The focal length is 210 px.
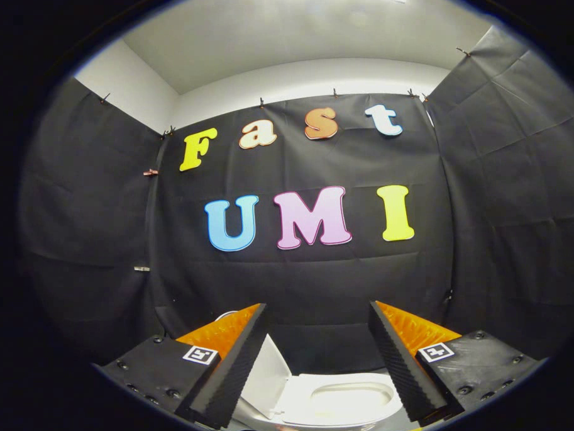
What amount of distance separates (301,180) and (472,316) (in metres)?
1.161

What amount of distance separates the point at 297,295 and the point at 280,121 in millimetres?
1142

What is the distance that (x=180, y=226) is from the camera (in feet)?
3.644

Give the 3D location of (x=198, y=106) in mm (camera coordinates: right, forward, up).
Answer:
(-930, 1643, 1229)

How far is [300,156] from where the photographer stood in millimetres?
1061

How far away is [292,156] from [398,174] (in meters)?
0.565

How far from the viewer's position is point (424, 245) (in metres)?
0.788

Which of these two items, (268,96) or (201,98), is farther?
(201,98)

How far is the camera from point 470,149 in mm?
656

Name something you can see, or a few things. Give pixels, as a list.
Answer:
- toilet seat [346,400]
- toilet lid [268,378]

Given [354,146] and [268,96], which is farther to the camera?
[268,96]

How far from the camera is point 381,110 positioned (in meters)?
1.031

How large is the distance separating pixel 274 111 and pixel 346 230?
101.7 centimetres

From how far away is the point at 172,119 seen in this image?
1701mm

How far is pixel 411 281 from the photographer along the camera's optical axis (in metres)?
0.762

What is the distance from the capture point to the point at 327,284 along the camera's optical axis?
84.2 cm

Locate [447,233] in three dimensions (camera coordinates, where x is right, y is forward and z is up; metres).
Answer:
(0.769, 0.771, -0.099)
